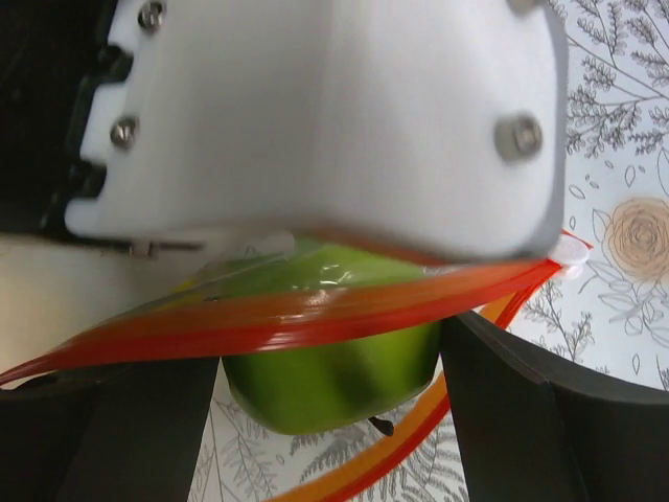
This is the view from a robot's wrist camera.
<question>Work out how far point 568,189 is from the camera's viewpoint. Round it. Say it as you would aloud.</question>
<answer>Nineteen centimetres.</answer>
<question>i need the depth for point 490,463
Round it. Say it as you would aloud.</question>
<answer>Ten centimetres.</answer>
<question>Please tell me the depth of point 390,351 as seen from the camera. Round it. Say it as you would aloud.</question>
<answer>Twelve centimetres.</answer>
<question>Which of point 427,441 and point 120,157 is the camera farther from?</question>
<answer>Point 427,441.</answer>
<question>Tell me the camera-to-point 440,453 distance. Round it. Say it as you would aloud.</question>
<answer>Nineteen centimetres.</answer>
